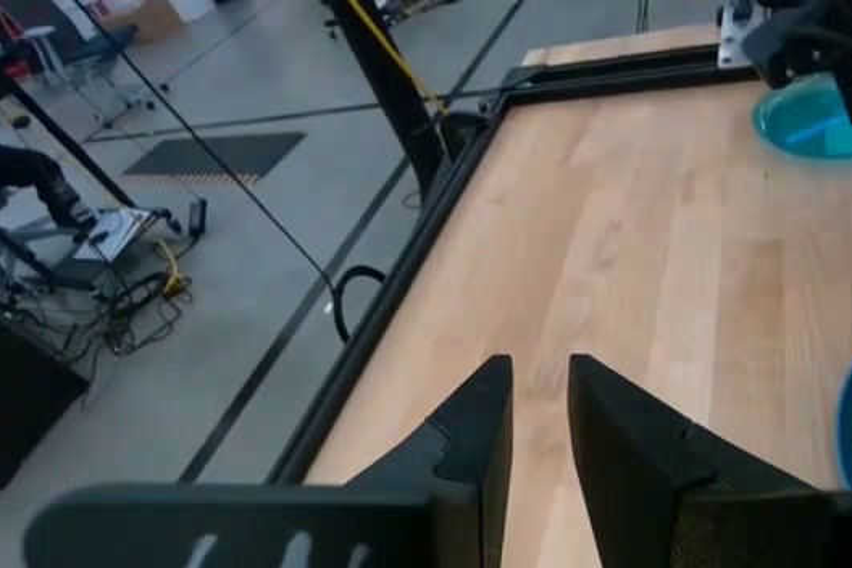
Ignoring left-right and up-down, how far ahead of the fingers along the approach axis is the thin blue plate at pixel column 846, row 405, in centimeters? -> 18.4
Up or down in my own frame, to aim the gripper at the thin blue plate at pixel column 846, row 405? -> down
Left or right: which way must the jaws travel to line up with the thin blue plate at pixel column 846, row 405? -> right
